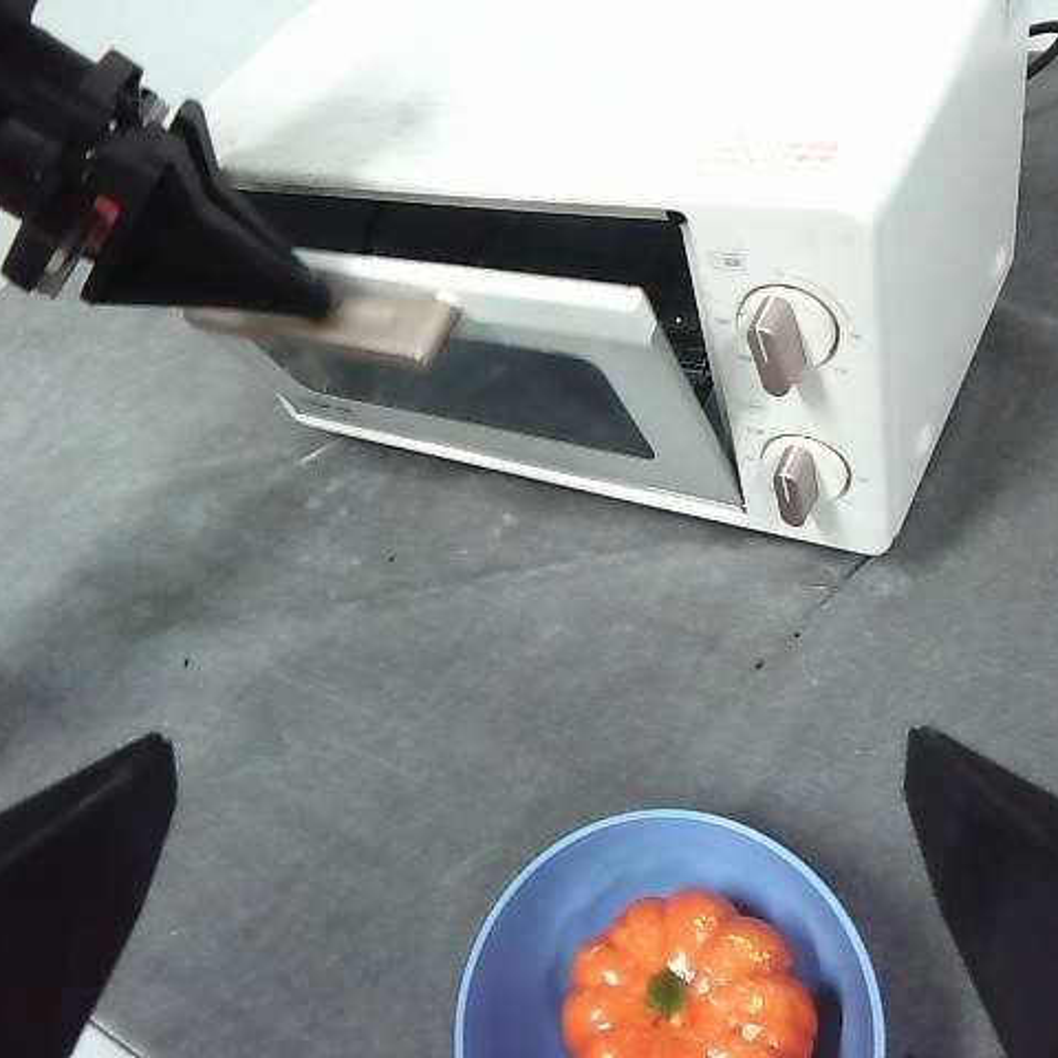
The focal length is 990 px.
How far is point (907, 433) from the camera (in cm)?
40.5
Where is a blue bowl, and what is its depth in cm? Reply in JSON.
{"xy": [616, 860], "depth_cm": 36.6}
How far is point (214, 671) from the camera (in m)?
0.53
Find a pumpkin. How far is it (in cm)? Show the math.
Position in the image: (688, 979)
Opposite edges: (571, 973), (790, 973)
Size in the image = 790 - 571 = 219 px
Real size: about 7.0 cm
Depth = focal length * real size / size in the image = 990 * 7.0 / 219 = 31.6 cm
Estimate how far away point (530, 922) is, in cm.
35.7
